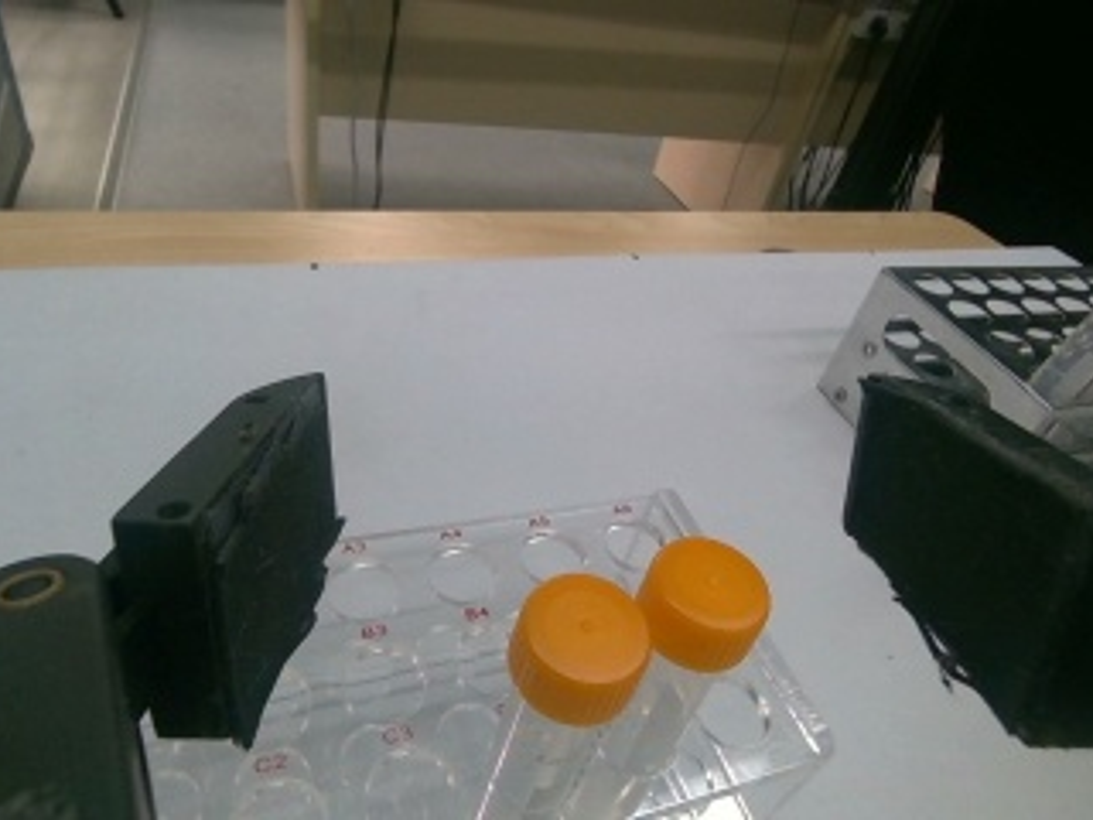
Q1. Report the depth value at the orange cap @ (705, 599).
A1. The camera sees the orange cap @ (705, 599) at a depth of 0.120 meters.

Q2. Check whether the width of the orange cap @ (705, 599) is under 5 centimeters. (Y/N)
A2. Y

